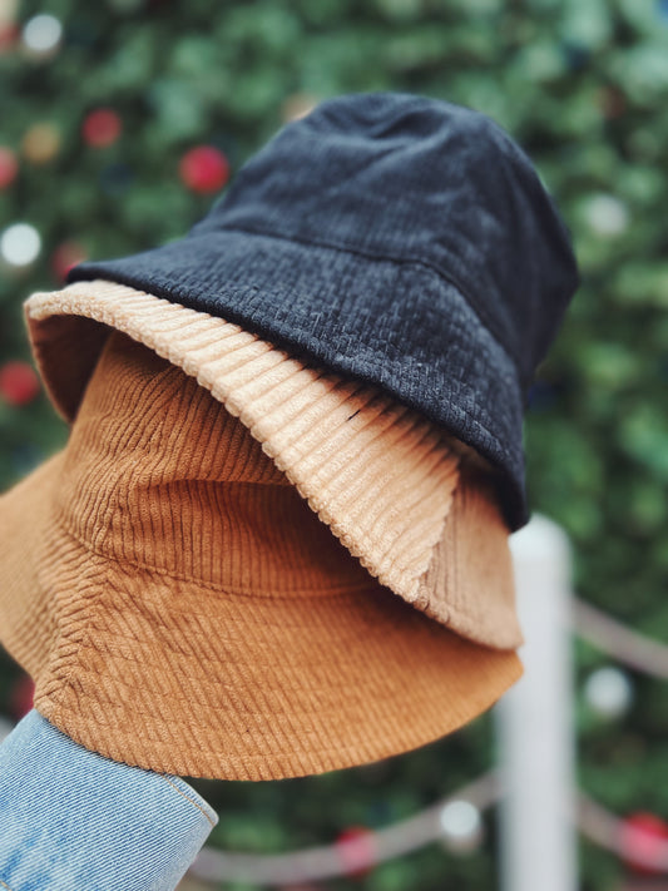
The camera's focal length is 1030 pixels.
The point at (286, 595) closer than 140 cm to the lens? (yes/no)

Yes

